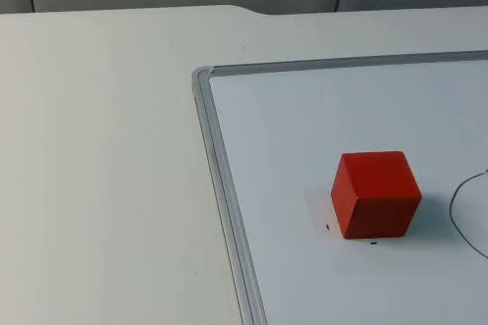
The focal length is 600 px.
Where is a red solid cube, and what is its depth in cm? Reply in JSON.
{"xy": [376, 195], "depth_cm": 44.7}
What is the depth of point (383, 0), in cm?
79.9
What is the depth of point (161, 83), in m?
0.631
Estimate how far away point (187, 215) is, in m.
0.509
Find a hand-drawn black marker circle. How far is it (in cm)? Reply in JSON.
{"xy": [451, 214], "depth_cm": 50.4}
